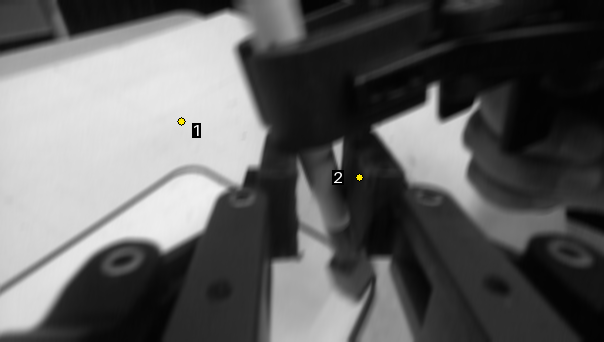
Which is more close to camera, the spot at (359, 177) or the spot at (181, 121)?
spot at (359, 177)
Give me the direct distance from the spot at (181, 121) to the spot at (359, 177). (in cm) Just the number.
23.6
